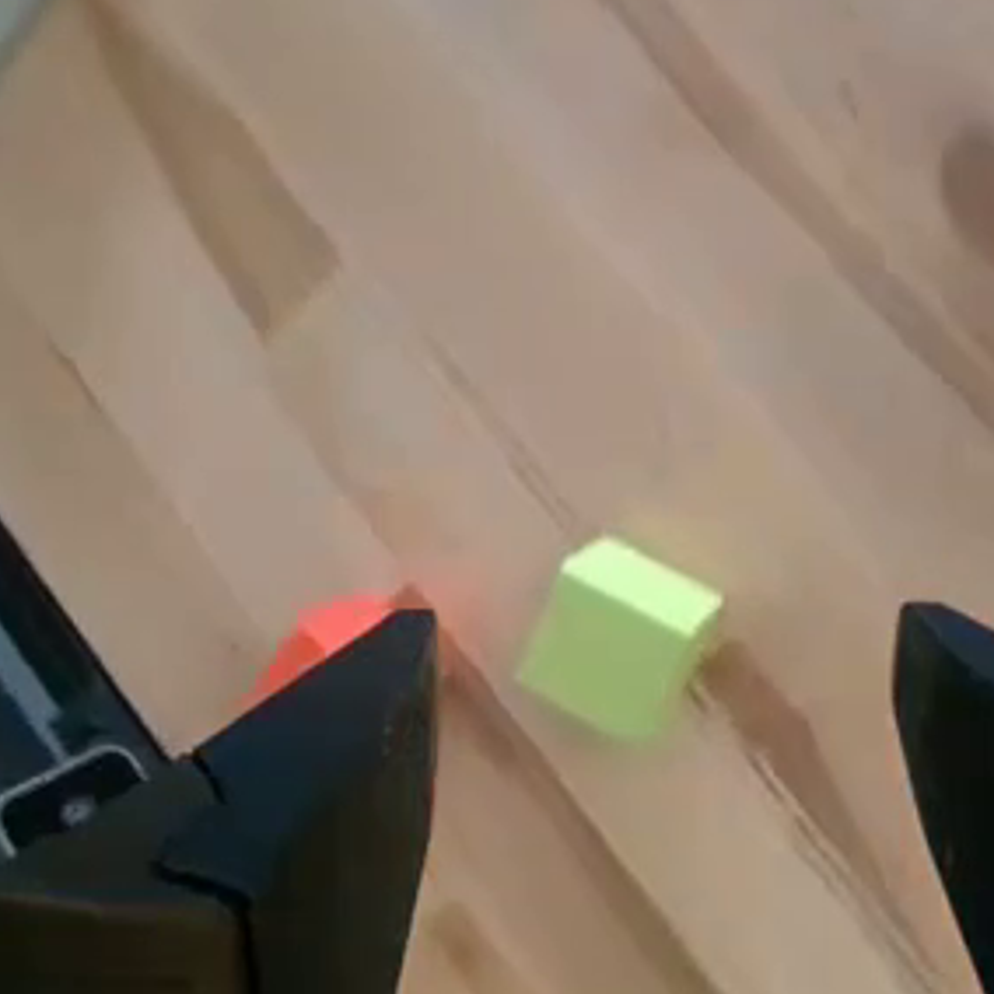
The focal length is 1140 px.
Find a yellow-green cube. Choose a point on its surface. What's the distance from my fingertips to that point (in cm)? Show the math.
Where the fingertips would meet: at (681, 648), depth ≈ 10.9 cm
Yellow-green cube: at (624, 631), depth ≈ 22.5 cm
Forward = object depth − fingertip depth = 22.5 − 10.9 = 11.6 cm
Right of the fingertips ≈ 0.0 cm
Down from the fingertips ≈ 1.7 cm
Distance = √(forward² + right² + down²) = √(11.6² + 0.0² + 1.7²) = 11.7 cm
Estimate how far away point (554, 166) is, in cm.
25.0
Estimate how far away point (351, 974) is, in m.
0.078
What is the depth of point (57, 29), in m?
0.294
